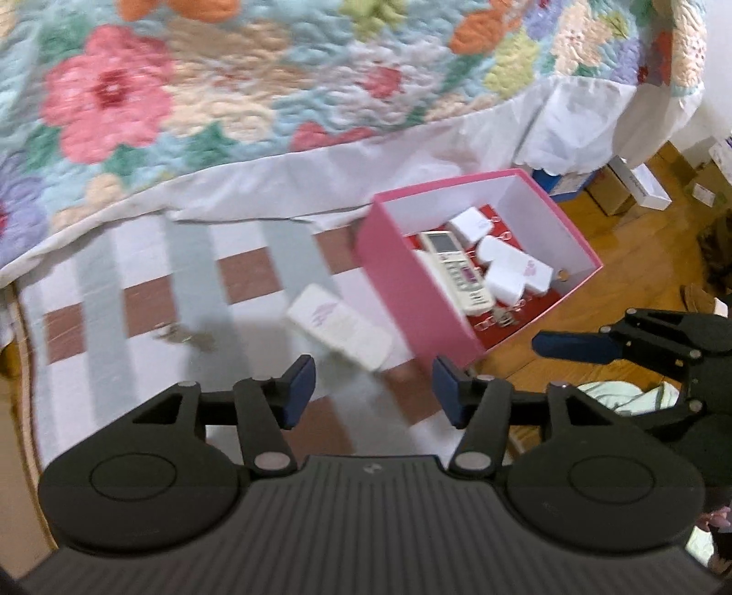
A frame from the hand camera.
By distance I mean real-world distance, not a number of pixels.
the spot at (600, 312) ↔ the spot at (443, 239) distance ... 35.1 cm
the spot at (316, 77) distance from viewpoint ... 30.5 cm
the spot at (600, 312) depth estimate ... 52.9 cm
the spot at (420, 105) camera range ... 37.1 cm
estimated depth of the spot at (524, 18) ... 33.0 cm
